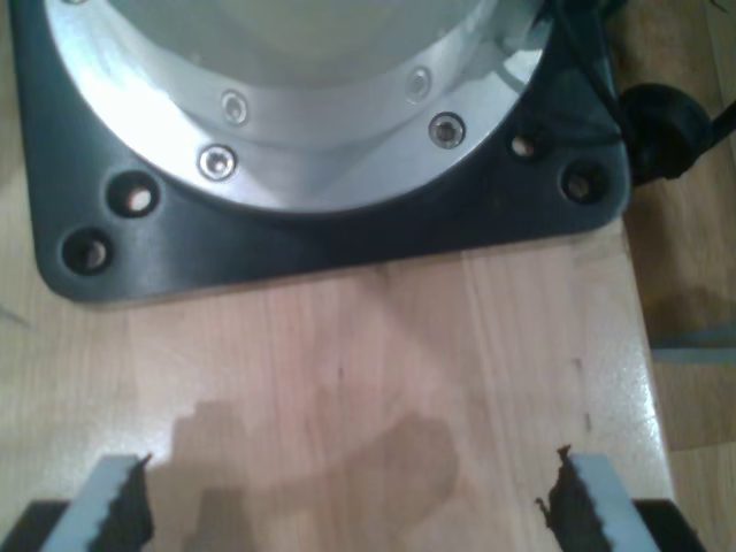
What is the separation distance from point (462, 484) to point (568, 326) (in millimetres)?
48

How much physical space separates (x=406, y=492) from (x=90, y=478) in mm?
82

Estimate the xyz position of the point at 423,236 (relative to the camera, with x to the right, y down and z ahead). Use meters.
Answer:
(0.012, -0.010, 0.160)

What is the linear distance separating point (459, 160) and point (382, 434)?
6.9cm

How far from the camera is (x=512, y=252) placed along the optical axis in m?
0.180

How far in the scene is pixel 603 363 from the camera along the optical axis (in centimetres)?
17.8

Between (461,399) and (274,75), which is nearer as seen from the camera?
(274,75)

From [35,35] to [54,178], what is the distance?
36 mm

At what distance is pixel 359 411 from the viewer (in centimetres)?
17.5

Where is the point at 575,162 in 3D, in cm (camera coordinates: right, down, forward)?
(5.2, -3.0, 17.9)

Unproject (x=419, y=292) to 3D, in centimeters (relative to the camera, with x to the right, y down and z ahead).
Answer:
(1.3, 0.3, 17.8)

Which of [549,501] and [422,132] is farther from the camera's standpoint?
[549,501]

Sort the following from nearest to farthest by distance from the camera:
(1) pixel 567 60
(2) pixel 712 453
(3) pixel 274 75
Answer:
1. (3) pixel 274 75
2. (1) pixel 567 60
3. (2) pixel 712 453

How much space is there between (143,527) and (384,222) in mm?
79

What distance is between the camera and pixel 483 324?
17.8 centimetres

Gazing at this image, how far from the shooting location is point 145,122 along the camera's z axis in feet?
0.523

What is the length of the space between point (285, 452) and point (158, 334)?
0.043m

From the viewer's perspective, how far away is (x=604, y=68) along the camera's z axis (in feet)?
0.590

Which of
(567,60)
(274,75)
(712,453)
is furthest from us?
(712,453)

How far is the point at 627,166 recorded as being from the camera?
17.8 centimetres

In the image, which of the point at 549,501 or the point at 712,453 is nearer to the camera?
the point at 549,501

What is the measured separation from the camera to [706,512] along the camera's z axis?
90.6 centimetres

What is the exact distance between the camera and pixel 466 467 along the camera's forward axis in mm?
175
